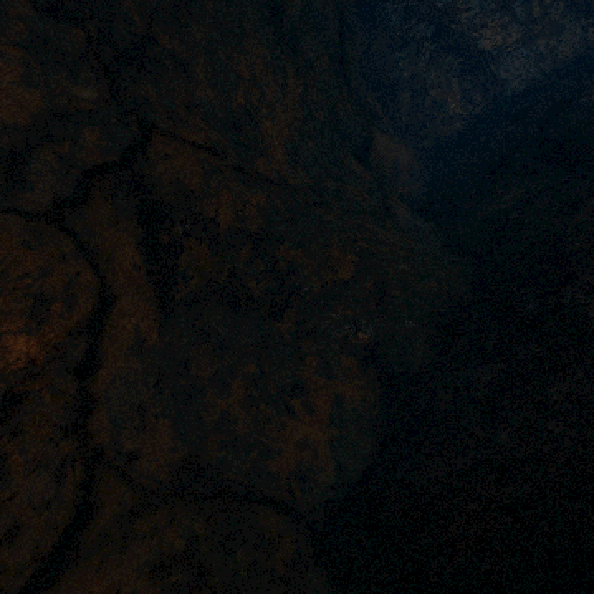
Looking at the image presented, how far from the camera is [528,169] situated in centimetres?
528

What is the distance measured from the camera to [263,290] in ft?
12.8

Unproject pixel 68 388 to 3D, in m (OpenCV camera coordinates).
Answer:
(-1.10, 0.43, 2.62)

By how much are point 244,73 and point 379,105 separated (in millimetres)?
3199

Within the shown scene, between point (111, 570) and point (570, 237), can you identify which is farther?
point (570, 237)

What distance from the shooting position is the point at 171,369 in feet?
10.3

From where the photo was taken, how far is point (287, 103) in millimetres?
5635

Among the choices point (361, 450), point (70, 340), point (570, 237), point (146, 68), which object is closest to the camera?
point (70, 340)

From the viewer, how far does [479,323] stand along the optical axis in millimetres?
3701

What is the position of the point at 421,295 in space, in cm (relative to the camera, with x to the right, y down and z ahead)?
(94, -2, 396)

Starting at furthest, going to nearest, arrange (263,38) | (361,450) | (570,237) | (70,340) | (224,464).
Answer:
(263,38), (570,237), (361,450), (224,464), (70,340)

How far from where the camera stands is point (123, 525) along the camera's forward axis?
2508mm

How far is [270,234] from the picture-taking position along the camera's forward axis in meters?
4.02

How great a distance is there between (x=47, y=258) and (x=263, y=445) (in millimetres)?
1575

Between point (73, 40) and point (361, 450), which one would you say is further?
point (73, 40)

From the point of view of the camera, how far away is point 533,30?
713cm

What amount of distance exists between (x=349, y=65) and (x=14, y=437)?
6273 mm

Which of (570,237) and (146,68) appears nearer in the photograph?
(570,237)

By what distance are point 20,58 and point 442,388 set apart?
347 centimetres

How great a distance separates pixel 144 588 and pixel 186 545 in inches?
9.6

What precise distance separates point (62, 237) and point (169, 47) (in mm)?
2264

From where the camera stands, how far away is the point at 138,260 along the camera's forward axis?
3322 mm

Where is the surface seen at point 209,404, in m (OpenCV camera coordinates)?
(-0.52, 0.63, 3.22)
